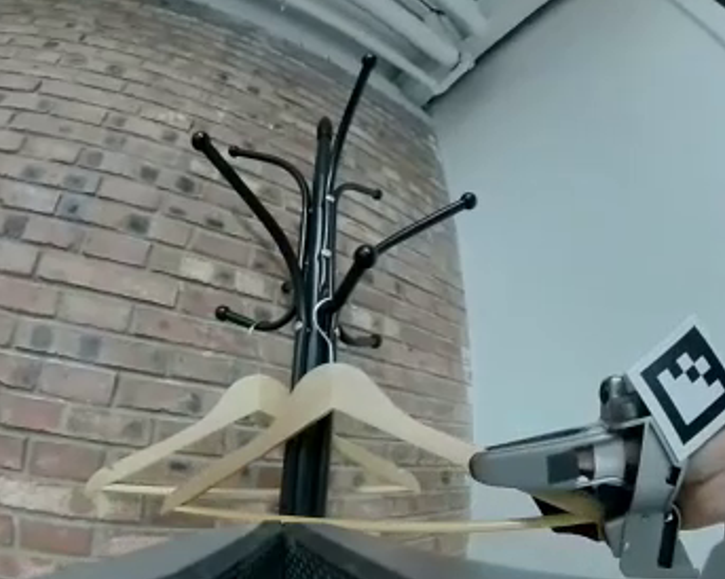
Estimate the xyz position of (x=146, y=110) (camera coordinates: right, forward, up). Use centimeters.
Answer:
(-42.2, 56.6, 41.2)

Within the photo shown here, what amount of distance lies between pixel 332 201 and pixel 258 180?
1.038 feet

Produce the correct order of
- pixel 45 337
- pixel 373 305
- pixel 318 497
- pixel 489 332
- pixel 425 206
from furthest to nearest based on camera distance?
pixel 425 206
pixel 489 332
pixel 373 305
pixel 45 337
pixel 318 497

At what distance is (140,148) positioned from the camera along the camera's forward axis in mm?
523

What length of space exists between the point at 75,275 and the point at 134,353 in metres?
0.160

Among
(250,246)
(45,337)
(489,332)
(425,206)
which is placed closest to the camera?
(45,337)

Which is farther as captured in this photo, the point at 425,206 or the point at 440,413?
the point at 425,206

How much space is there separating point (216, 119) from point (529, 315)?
92.3 centimetres

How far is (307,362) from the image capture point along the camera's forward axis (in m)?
0.343

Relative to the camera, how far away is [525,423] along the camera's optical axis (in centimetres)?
77.5

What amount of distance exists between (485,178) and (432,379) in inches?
29.56

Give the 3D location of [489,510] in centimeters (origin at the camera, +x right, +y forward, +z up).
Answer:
(37.3, 72.7, -55.6)

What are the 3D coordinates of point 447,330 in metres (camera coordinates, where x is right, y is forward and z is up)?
(0.242, 0.926, -0.111)

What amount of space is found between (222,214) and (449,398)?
709 mm

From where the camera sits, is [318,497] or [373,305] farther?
[373,305]

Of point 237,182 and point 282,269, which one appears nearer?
point 237,182

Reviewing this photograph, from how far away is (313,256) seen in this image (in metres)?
0.403

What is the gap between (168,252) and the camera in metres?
0.485

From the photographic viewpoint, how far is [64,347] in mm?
321

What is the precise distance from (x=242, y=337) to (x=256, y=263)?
154mm

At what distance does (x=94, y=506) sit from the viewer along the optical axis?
261 mm

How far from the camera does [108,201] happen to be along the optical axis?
0.446 meters

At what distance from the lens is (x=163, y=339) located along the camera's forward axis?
0.426 m
